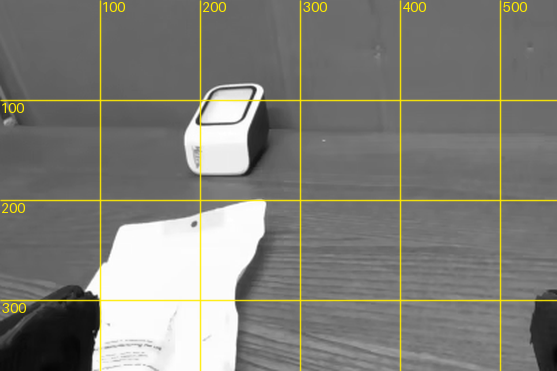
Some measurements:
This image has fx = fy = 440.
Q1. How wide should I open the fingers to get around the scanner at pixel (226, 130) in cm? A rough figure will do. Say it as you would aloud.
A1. eleven centimetres

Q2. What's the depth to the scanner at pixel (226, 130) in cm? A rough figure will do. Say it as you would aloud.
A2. fifty-six centimetres

